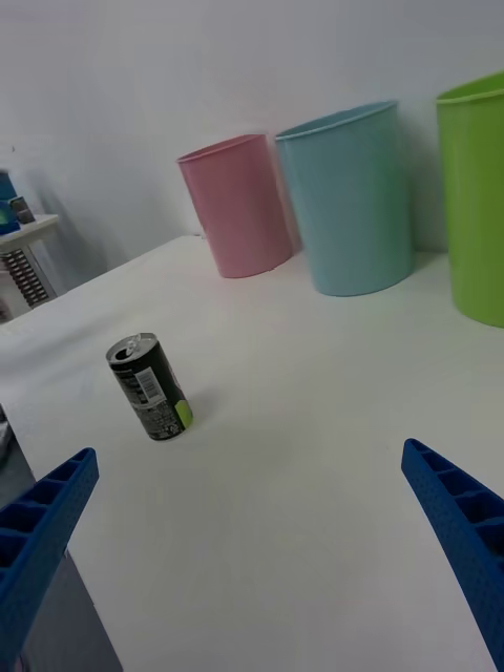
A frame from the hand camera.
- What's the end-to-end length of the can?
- 112 millimeters
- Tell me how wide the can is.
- 50 millimeters
